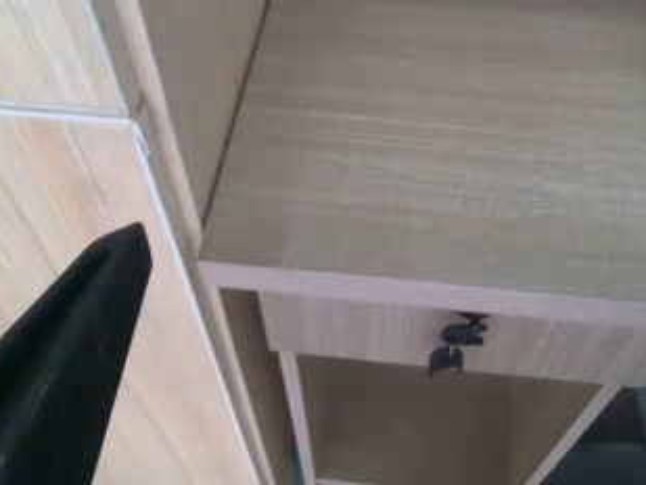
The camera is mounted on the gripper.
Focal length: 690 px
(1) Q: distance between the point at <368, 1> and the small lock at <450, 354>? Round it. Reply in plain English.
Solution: Close to 29 cm.
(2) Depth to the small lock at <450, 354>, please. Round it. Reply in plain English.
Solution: Close to 45 cm.
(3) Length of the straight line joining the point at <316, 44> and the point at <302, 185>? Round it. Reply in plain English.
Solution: It comes to 14 cm.
